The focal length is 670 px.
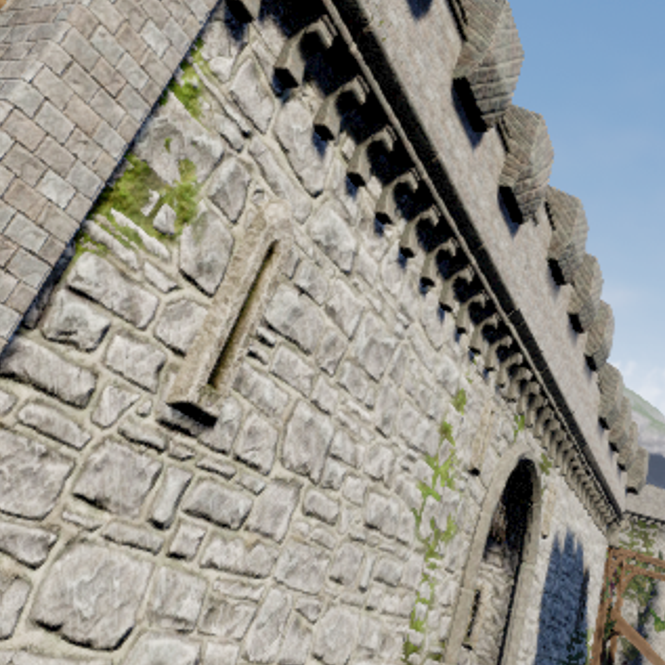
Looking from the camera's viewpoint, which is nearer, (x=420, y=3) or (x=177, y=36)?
(x=177, y=36)

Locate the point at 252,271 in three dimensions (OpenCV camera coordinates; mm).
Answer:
(-855, -711, 7417)

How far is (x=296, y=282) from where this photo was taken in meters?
8.36

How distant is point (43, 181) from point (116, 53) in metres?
1.15

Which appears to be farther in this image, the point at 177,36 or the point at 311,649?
the point at 311,649

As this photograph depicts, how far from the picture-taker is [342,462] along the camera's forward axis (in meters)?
10.1

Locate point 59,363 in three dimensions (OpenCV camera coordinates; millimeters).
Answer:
(-2206, 195, 5811)

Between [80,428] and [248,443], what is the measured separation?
2.37m

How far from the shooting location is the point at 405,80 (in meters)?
8.81

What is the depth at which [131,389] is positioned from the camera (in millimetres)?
6506

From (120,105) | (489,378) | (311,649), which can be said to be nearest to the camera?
(120,105)

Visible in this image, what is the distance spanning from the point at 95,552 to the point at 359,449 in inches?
181

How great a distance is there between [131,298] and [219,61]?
2.51 m

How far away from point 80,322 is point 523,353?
1158 centimetres

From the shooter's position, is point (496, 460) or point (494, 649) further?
point (494, 649)

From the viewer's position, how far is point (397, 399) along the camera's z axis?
11.3m

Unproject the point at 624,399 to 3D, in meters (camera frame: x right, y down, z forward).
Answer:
(11.42, 2.45, 26.45)

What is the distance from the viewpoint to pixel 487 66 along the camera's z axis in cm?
1005

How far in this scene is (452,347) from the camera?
42.4 feet

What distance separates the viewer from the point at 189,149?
6.47m

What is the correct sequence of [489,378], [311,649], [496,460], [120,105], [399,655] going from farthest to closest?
[496,460]
[489,378]
[399,655]
[311,649]
[120,105]

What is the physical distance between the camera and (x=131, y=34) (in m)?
5.05

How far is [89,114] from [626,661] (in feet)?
216
